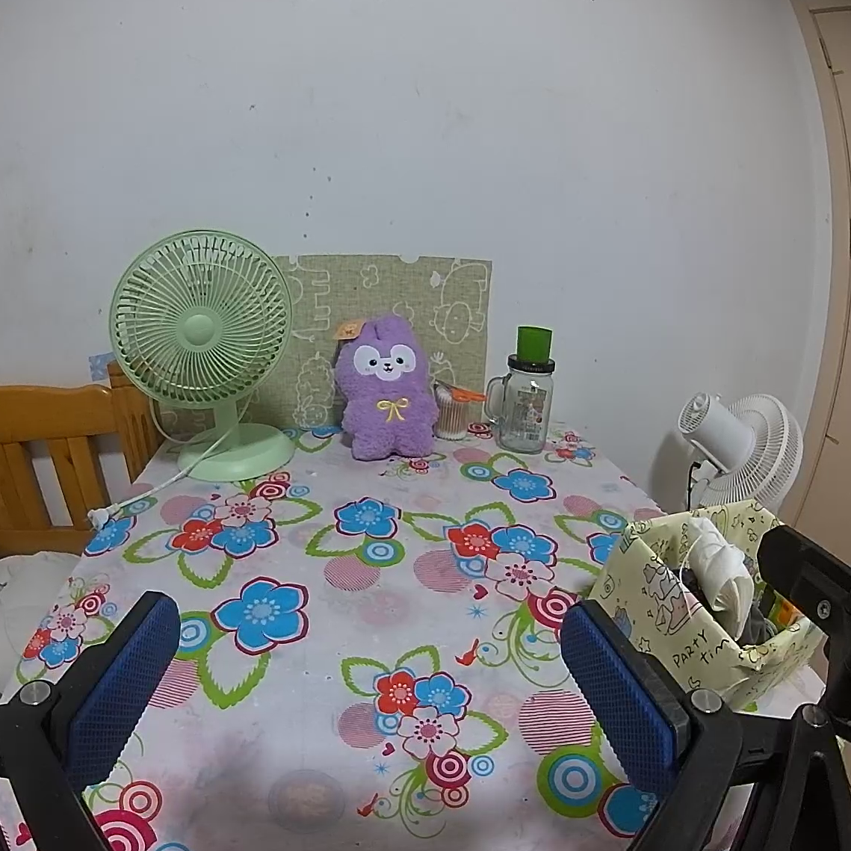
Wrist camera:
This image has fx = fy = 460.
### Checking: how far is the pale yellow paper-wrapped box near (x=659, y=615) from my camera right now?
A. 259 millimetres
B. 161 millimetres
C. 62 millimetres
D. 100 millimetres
A. 259 millimetres

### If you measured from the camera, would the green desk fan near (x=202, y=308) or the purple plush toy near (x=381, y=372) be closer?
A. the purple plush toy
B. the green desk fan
B. the green desk fan

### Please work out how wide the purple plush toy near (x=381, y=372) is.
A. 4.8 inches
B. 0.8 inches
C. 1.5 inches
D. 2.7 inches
A. 4.8 inches

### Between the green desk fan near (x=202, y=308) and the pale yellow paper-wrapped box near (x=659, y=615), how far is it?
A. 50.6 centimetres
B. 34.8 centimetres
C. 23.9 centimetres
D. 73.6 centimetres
A. 50.6 centimetres

